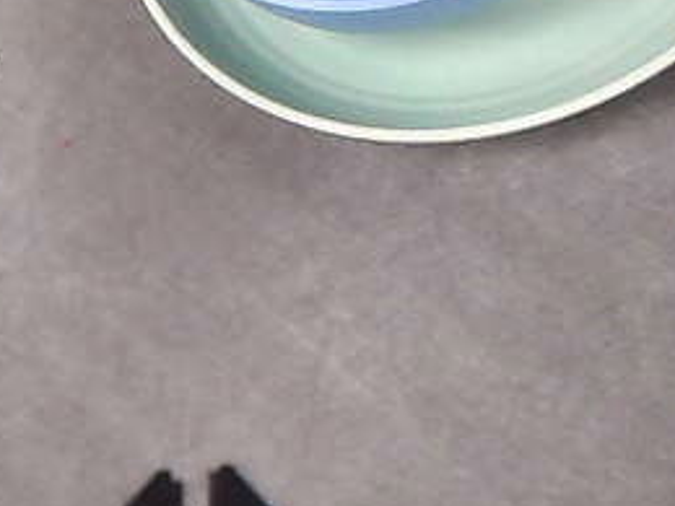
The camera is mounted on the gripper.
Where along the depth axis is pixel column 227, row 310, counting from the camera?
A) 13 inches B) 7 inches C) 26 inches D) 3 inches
A) 13 inches
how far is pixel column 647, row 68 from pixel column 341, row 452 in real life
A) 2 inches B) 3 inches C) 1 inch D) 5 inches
D) 5 inches
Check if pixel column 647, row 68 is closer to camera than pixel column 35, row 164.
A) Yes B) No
A) Yes
